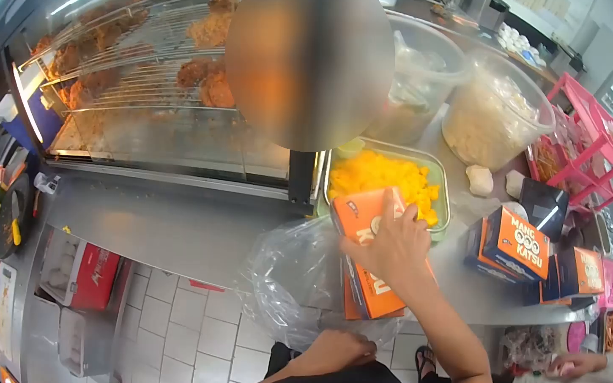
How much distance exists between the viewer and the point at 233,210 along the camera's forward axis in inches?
24.61

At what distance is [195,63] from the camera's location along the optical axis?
1.653 feet

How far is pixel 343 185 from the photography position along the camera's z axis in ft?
1.84

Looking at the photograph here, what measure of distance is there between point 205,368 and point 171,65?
1282 millimetres

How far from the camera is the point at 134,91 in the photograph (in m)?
0.56

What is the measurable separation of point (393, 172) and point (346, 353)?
0.40 meters

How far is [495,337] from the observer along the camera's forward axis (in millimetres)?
926

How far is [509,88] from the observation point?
0.51 m

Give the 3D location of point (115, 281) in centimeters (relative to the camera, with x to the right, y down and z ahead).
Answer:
(-97.6, 41.7, 99.9)

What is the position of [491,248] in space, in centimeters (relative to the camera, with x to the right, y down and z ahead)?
(38.5, 10.8, 43.3)

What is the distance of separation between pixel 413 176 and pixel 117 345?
1.53m

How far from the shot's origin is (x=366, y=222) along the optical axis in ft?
1.18

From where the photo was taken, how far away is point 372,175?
0.56m

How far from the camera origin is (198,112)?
0.53 m

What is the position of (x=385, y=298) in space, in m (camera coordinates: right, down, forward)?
(0.105, 0.140, 0.313)
